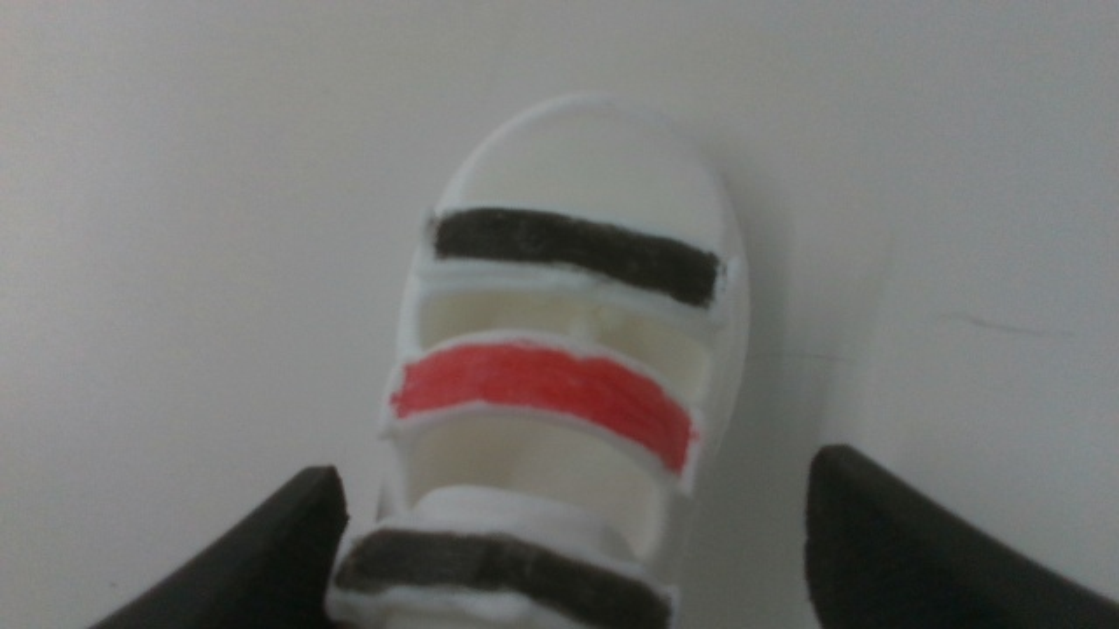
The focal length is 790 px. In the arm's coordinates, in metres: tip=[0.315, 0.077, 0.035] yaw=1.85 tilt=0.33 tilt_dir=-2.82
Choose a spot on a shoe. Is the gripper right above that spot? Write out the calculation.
Shoe: pixel (569, 366)
Where the gripper would land: (586, 521)
Offset right in the picture ~ -0.001 m
Offset up in the picture ~ 0.026 m
Picture right, in the arm's axes = (cos(yaw), sin(yaw)) = (cos(1.85), sin(1.85)) = (-0.276, 0.961)
Picture up, in the arm's axes = (-sin(yaw), cos(yaw)) = (-0.961, -0.276)
Move = offset right * picture right + offset up * picture up = -0.001 * (-0.276, 0.961) + 0.026 * (-0.961, -0.276) = (-0.025, -0.008) m
New position = tip + move = (0.315, 0.077) + (-0.025, -0.008) = (0.290, 0.069) m
Distance to move = sqrt((-0.025)**2 + (-0.008)**2) = 0.026 m
Lined up (within 0.02 m)? 0.026 >= 0.02, so no
